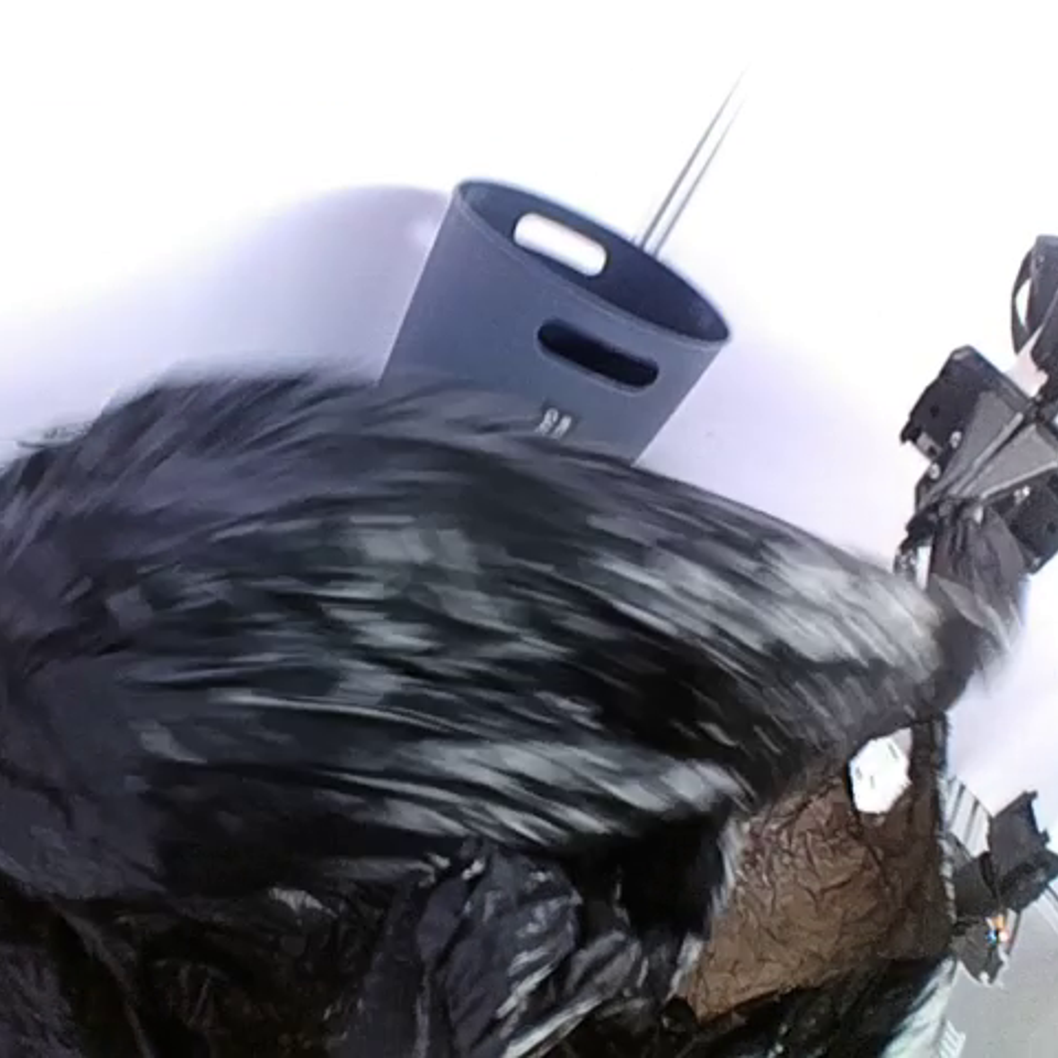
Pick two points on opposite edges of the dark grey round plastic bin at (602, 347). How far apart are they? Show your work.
Physical span ≈ 18.9 cm
Opposite edges: (424, 271), (698, 376)
Apparent span = √((698 − 424)² + (376 − 271)²) = 293 px
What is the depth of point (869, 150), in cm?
68.1
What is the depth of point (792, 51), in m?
0.705
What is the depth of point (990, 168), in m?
0.591
